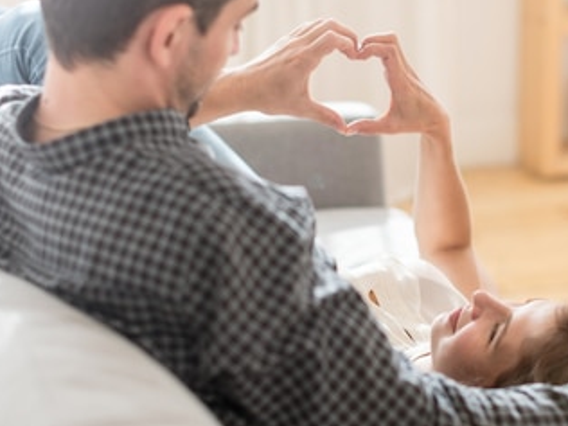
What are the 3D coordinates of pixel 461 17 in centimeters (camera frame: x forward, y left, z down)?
(416, -55, -60)

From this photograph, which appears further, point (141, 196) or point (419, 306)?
point (419, 306)

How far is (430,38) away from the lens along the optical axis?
388 cm

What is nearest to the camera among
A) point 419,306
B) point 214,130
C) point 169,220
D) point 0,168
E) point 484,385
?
point 169,220

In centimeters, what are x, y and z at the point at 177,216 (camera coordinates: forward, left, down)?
(111, 9, 0)

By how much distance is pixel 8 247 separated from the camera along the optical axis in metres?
1.32

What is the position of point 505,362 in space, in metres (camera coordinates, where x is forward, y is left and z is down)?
(1.59, -0.26, 0.18)

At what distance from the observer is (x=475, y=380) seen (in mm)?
1613

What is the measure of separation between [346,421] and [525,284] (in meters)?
2.16

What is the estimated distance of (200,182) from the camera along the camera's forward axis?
1.13 metres

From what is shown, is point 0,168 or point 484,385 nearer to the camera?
point 0,168

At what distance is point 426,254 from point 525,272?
123 centimetres

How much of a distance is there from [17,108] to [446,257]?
928mm

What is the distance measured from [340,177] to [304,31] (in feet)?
2.48

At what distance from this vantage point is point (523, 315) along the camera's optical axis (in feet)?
5.25

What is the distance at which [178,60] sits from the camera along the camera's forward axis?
48.6 inches

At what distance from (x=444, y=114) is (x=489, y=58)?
2.23 meters

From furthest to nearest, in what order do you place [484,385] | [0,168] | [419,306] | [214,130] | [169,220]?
[214,130]
[419,306]
[484,385]
[0,168]
[169,220]

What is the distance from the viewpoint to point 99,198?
1.16 m

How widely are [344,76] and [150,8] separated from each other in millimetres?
2715

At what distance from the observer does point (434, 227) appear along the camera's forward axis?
7.05 ft

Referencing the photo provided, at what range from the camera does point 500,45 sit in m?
4.22

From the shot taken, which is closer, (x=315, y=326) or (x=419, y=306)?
(x=315, y=326)
